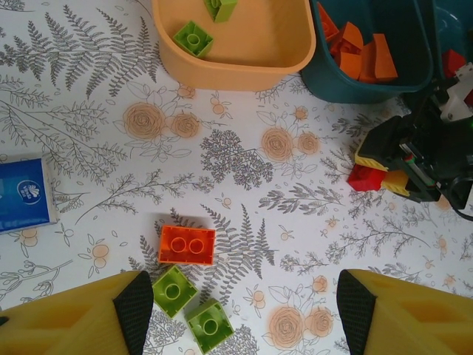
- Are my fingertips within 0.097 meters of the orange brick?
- no
